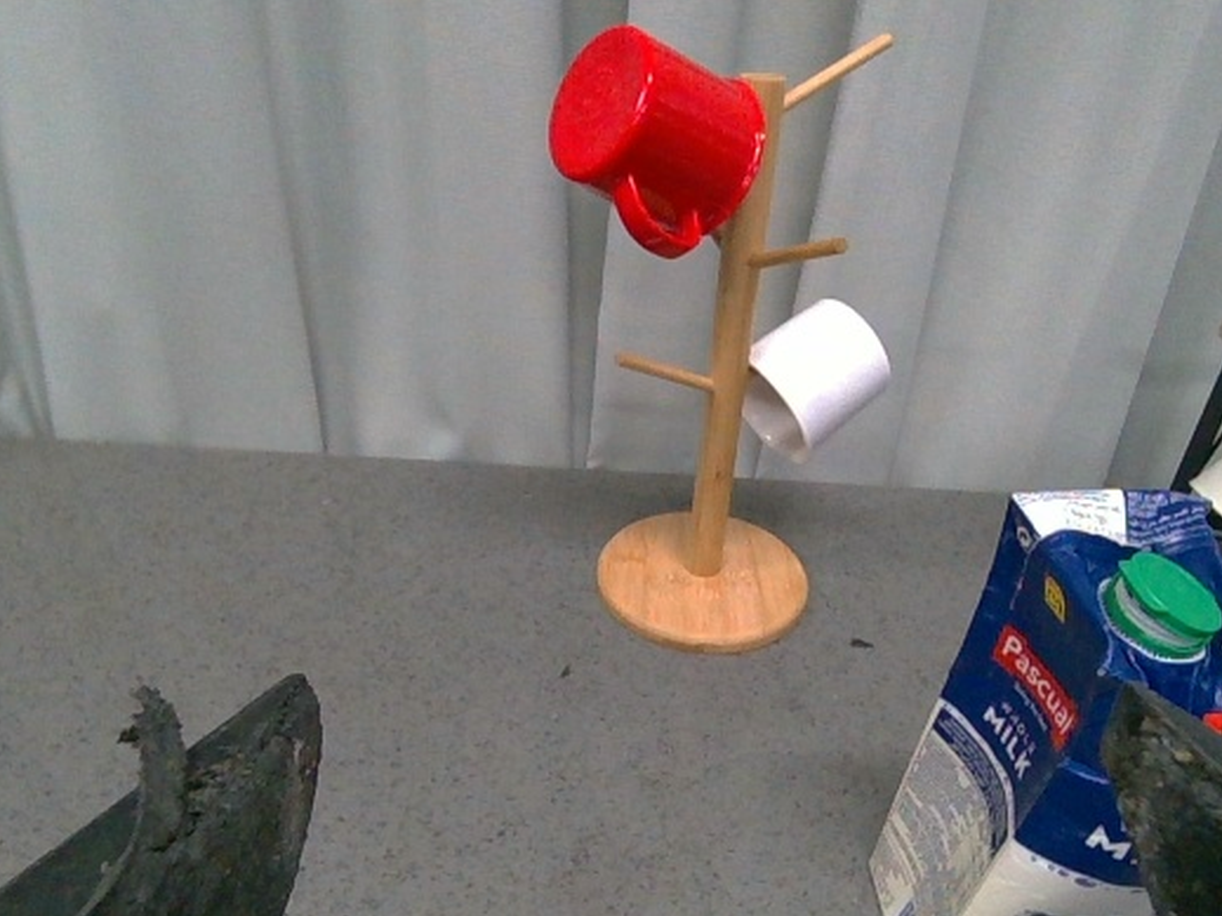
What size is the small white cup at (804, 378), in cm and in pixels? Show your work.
True span ≈ 9.1 cm
Opposite edges: (751, 427), (866, 323)
Span in pixels = √((866 - 751)² + (427 - 323)²) = 155 px
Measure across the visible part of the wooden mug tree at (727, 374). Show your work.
True span ≈ 29.1 cm
Opposite edges: (686, 649), (773, 76)
Span in pixels = √((773 - 686)² + (649 - 76)²) = 580 px
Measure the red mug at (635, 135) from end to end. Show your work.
True span ≈ 9.3 cm
Opposite edges: (555, 95), (747, 191)
Span in pixels = √((747 - 555)² + (191 - 95)²) = 215 px
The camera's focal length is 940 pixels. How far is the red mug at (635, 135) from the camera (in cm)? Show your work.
Depth = focal length × true span / span in pixels = 940 × 9.3 / 215 = 40.7 cm
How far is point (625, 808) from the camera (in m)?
0.437
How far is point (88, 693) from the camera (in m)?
0.476
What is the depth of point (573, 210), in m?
0.600
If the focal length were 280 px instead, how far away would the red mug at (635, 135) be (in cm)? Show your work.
Depth = focal length × true span / span in pixels = 280 × 9.3 / 215 = 12.1 cm
